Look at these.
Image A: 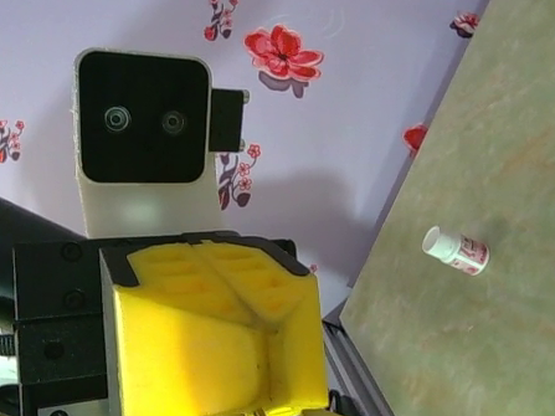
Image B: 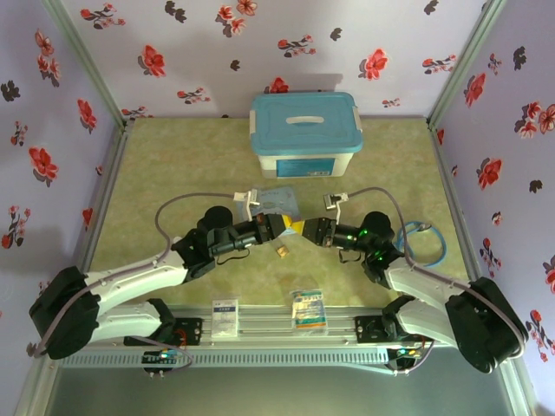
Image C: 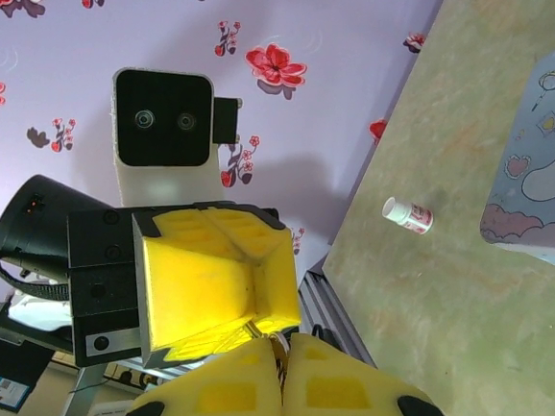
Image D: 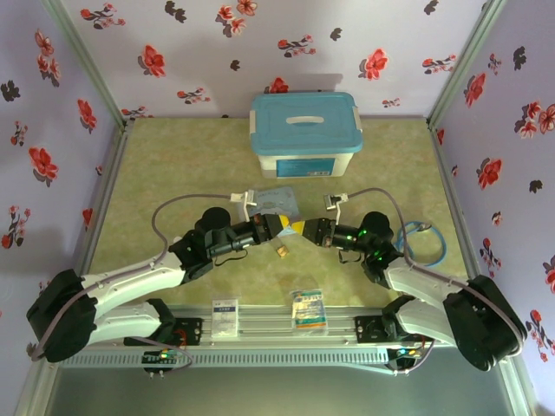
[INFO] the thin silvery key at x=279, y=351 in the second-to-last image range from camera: 3.2in.
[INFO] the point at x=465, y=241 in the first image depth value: 16.5in.
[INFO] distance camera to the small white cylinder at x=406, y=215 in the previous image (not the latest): 16.4in.
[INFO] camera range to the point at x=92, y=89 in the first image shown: 5.8in.
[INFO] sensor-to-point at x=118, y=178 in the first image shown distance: 6.2in.
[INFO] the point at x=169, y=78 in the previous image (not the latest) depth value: 6.2in.
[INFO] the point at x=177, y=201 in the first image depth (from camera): 6.7in.
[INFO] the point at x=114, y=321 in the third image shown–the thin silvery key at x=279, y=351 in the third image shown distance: 4.2in.
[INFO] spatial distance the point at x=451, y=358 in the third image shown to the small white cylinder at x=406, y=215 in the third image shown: 6.1in.
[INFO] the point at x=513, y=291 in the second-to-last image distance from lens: 11.3in.
